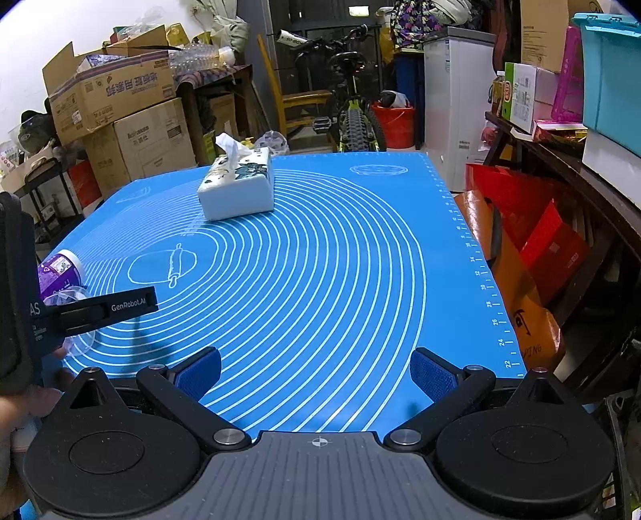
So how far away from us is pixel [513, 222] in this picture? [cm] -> Looks like 80.1 centimetres.
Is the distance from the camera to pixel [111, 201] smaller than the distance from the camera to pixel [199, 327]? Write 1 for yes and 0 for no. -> 0
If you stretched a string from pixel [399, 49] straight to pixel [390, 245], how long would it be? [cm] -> About 187.4 centimetres apart.
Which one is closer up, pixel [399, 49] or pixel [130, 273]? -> It looks like pixel [130, 273] is nearer.
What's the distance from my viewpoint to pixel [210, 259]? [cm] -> 30.6 centimetres or so.
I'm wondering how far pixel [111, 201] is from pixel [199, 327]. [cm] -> They're about 51.3 centimetres apart.
